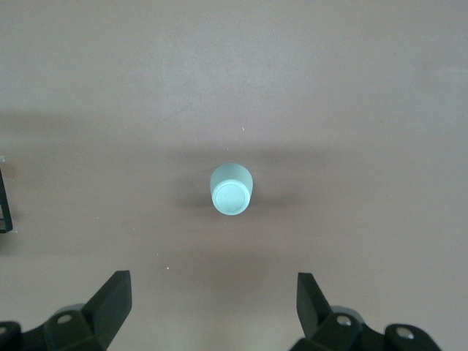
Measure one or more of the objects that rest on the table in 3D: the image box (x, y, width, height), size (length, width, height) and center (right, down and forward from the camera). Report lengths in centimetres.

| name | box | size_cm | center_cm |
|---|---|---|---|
| light blue plastic cup | [211, 163, 42, 53] | [6.6, 6.4, 8.5] | [-0.7, 1.7, 45.8] |

